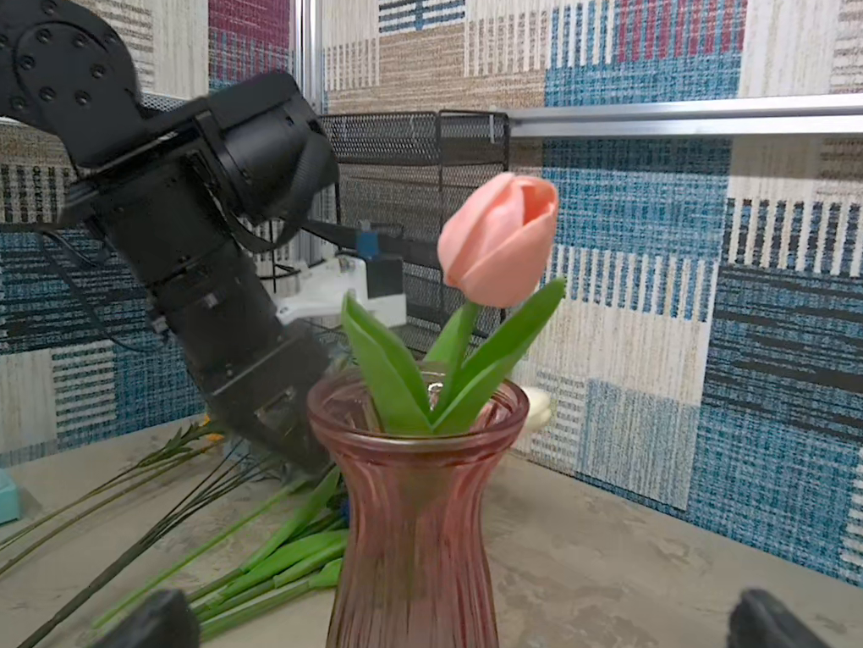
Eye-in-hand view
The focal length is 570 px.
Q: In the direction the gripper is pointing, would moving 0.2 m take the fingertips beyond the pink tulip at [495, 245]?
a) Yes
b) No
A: a)
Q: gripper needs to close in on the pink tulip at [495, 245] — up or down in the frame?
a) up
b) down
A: a)
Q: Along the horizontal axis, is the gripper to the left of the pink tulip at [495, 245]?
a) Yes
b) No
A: a)
